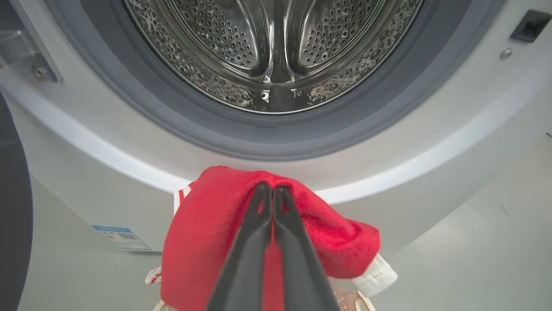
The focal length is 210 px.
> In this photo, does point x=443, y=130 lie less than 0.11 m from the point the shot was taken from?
No
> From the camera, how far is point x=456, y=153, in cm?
22.3 cm
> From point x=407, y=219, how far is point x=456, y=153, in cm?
14.0 cm
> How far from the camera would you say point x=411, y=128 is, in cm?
20.8 cm
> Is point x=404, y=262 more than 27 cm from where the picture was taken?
Yes
